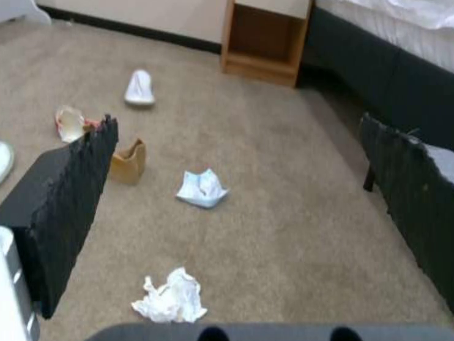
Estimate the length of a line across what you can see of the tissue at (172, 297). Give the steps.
True size ≈ 11.3 cm
Endpoints: (133, 308), (199, 291)
Size in pixels = √((199 − 133)² + (308 − 291)²) = 68 px
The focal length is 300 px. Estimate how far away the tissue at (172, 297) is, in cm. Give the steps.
Depth = focal length × true size ÷ size in pixels = 300 × 11.3 ÷ 68 = 49.9 cm
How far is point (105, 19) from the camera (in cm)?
178.1
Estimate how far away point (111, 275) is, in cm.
53.8
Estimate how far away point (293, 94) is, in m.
1.521
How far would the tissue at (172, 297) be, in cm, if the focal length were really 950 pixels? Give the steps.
Depth = focal length × true size ÷ size in pixels = 950 × 11.3 ÷ 68 = 157.9 cm
